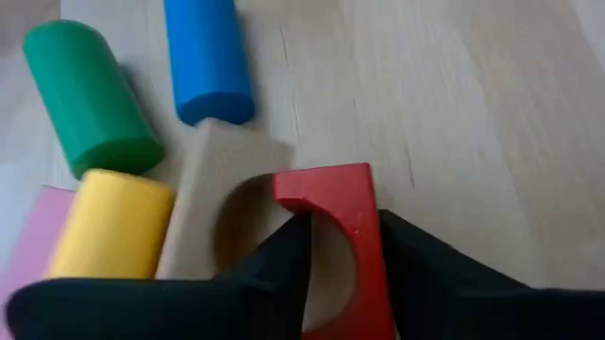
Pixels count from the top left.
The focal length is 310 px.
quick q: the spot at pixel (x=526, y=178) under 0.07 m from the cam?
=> No
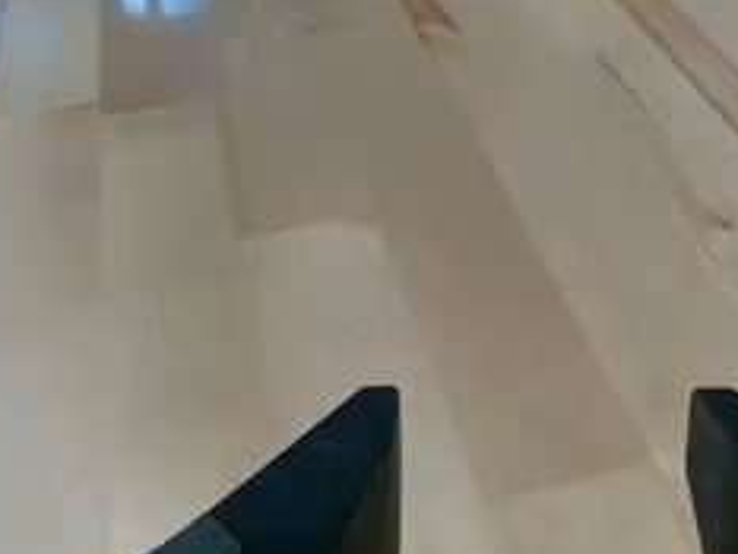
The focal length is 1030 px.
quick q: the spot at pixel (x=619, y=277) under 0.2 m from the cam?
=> No
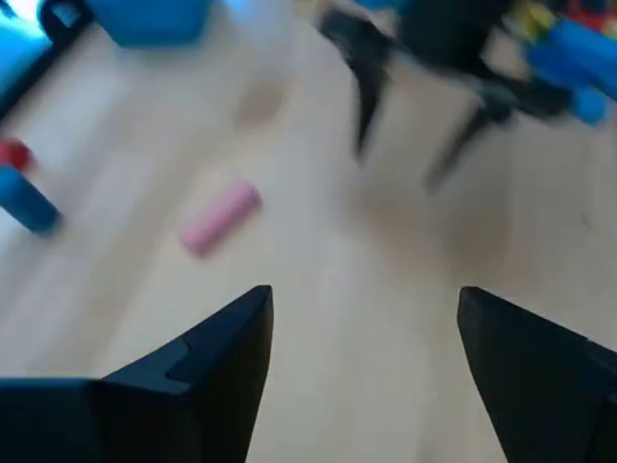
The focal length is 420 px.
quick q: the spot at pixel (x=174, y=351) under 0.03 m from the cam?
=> No
